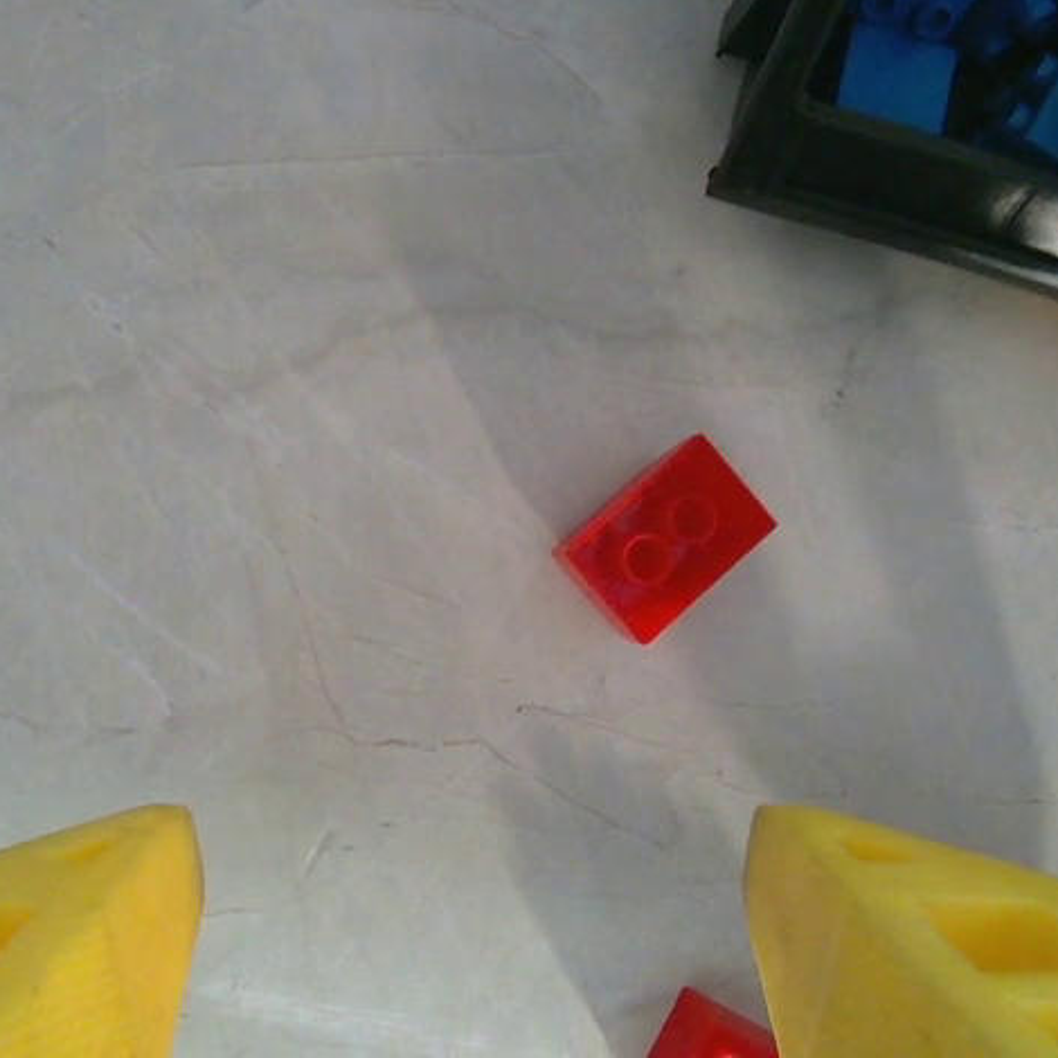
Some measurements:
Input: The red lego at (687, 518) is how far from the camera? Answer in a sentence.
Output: The red lego at (687, 518) appears at a camera distance of 22.6 centimetres.
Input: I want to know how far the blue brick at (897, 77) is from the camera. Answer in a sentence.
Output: Looking through the camera, the blue brick at (897, 77) is about 24.0 centimetres away.
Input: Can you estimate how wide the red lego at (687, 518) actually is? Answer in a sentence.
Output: Edge to edge, the red lego at (687, 518) spans 3.3 centimetres.
